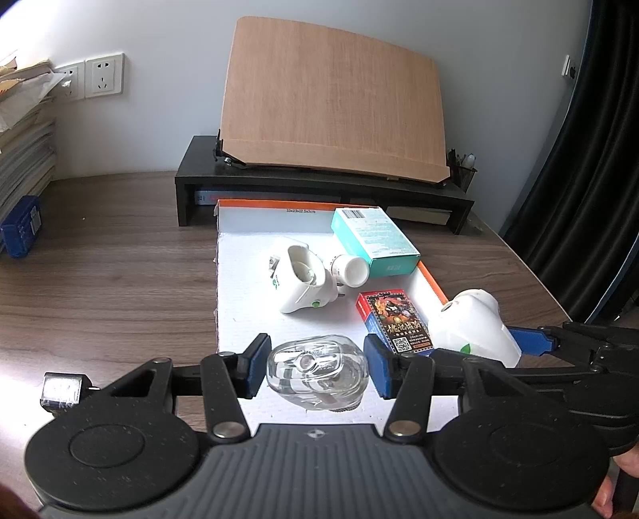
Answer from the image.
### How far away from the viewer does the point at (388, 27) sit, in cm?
Its depth is about 42.1 cm.

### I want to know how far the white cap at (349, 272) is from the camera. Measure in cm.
Roughly 30.4 cm from the viewpoint.

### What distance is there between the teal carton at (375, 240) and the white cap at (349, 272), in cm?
Estimated: 5.7 cm.

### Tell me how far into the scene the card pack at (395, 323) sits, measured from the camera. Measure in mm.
Roughly 292 mm.

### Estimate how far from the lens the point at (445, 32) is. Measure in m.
0.435 m or so.

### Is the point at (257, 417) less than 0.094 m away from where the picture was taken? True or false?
False.

